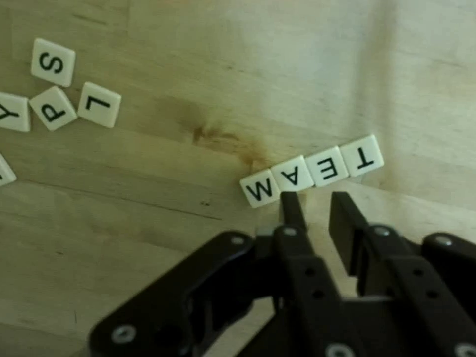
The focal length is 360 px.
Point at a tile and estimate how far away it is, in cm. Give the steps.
Pixel: (53, 56)
Opposite edges: (46, 80), (59, 44)
Size in the image = sqrt((59 - 46)^2 + (80 - 44)^2) = 38 px
Physical size ≈ 1.9 cm
Distance from the camera = focal length * physical size / size in the image = 360 * 1.9 / 38 = 18.0 cm
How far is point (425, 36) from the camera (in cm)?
16.8
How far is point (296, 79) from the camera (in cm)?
17.9
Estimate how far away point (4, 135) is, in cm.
19.9
